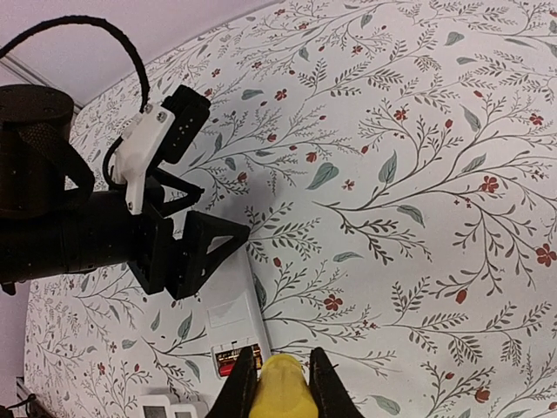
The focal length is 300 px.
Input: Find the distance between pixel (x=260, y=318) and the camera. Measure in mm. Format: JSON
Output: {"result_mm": 248}
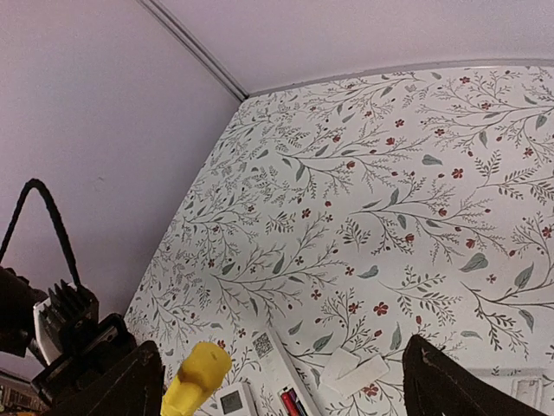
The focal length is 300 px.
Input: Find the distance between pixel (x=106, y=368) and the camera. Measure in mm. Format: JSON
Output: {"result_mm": 178}
